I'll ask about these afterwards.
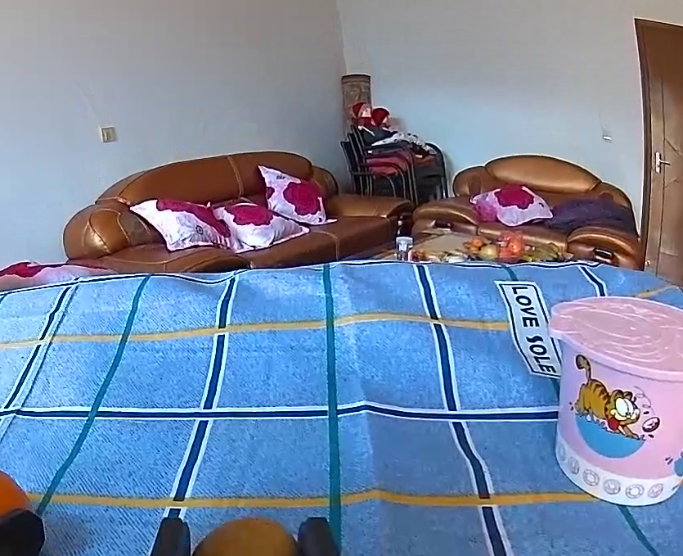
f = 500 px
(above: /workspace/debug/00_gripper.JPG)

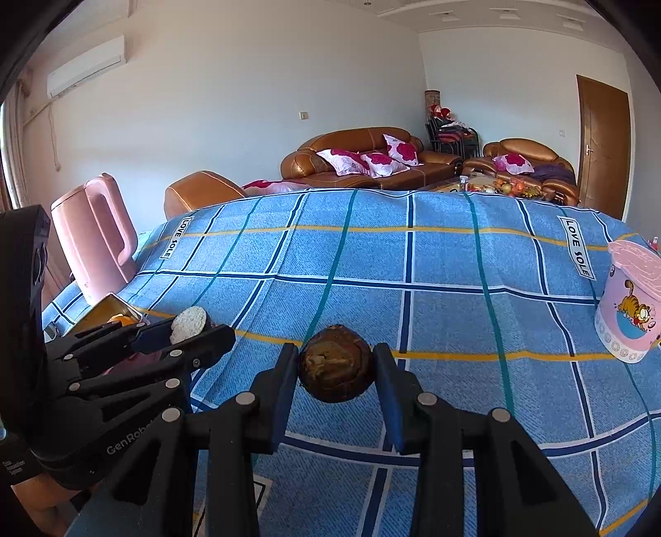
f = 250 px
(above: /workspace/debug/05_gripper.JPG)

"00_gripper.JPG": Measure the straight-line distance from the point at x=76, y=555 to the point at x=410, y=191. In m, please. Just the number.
3.79
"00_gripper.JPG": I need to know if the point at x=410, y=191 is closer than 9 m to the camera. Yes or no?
yes
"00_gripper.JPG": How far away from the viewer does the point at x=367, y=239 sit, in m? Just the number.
3.05
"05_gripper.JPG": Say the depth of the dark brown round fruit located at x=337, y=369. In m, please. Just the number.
0.11
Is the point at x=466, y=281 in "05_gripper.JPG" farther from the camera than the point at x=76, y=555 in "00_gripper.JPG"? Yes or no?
yes
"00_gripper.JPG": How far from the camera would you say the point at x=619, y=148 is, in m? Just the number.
3.44
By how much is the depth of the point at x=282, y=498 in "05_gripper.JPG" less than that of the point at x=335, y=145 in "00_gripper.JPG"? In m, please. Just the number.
4.25
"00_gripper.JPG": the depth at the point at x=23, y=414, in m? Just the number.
0.29
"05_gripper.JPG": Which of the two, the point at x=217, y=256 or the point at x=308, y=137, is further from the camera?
point at x=308, y=137
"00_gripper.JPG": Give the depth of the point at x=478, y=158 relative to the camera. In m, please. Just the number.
4.03
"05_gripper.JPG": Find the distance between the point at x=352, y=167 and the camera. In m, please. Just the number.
2.04
